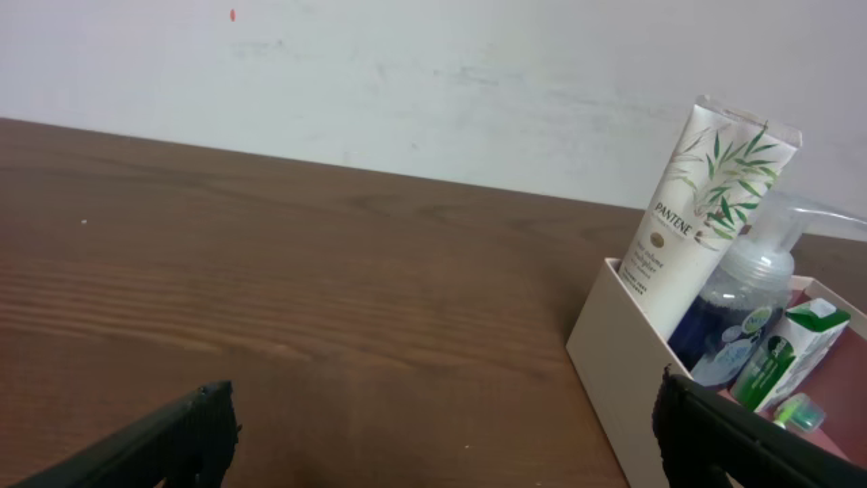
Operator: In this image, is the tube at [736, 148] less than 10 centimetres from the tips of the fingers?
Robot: no
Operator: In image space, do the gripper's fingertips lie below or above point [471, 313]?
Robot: below
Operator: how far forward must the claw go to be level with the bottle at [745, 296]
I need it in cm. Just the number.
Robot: 17.7
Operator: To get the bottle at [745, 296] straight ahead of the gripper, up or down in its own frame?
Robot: down
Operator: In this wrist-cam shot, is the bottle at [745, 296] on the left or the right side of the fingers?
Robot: right
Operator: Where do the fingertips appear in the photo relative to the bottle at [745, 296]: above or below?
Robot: below
